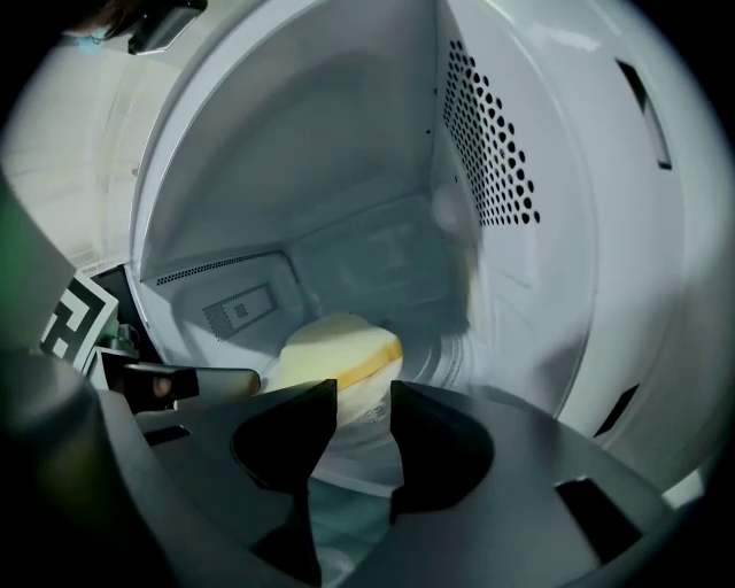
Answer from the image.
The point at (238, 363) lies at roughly 0.238 m from the camera.
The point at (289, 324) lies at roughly 0.366 m from the camera.
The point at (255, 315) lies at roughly 0.305 m from the camera.
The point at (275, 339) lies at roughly 0.325 m from the camera.
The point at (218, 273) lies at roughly 0.231 m from the camera.
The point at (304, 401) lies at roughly 0.066 m from the camera.
